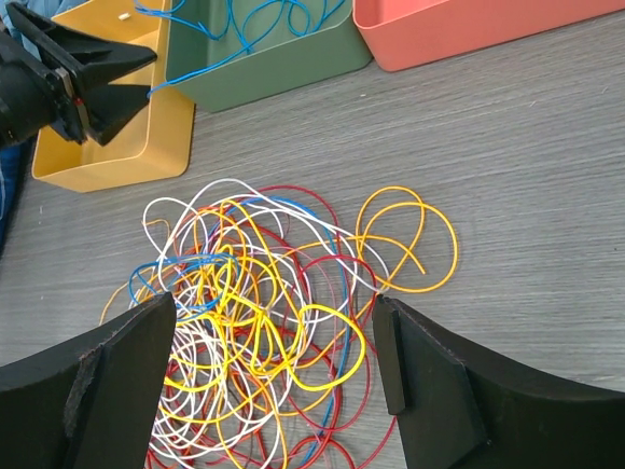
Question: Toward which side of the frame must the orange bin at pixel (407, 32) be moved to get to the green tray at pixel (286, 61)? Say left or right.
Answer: left

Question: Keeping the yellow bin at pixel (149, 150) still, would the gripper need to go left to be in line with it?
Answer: Yep

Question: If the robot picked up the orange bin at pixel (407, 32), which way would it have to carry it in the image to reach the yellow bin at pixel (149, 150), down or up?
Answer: down

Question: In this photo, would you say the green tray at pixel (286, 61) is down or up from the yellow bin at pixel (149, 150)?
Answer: up

